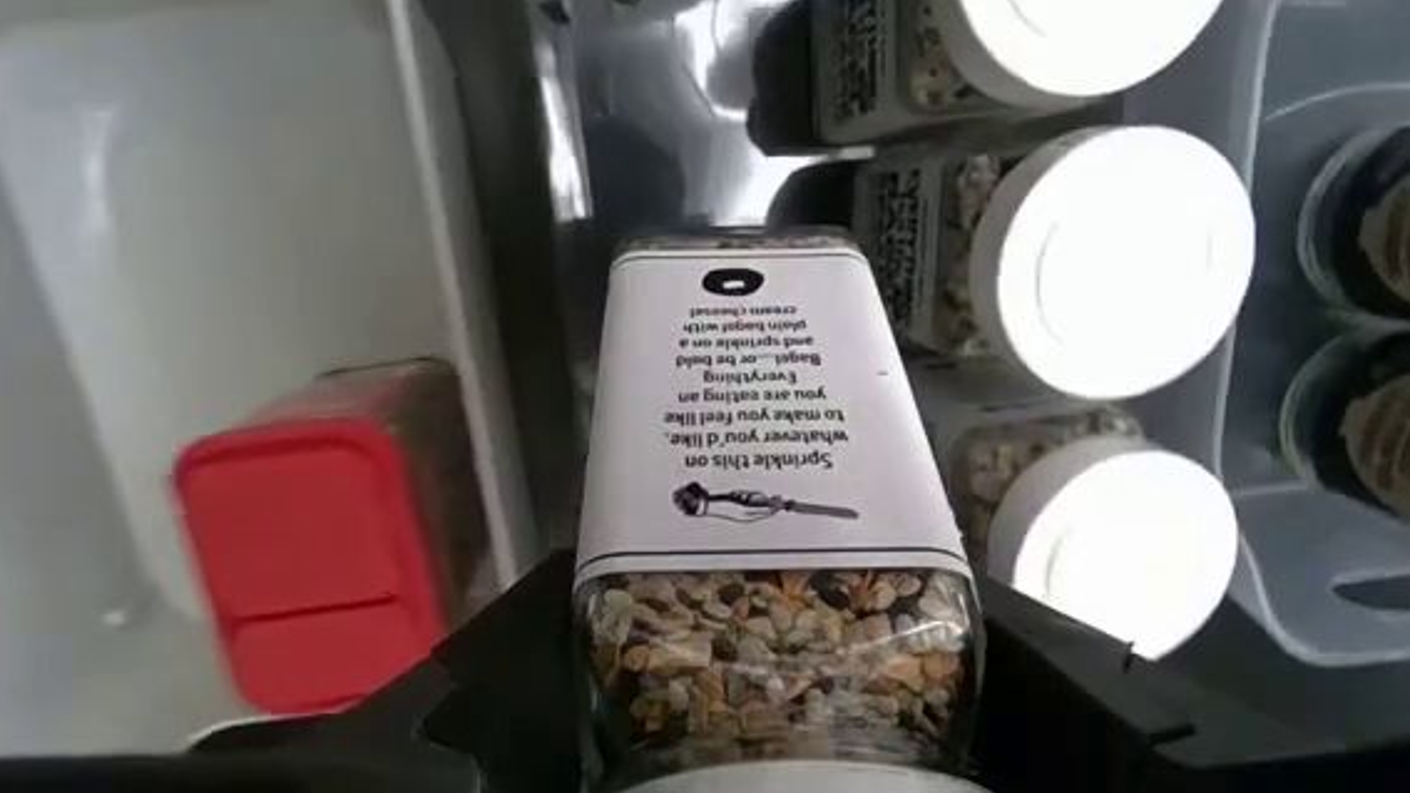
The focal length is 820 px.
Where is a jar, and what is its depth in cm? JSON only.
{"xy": [1383, 205], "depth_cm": 21.6}
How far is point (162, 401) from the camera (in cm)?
24.1
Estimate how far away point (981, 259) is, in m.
0.139
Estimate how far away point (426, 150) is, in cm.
14.8
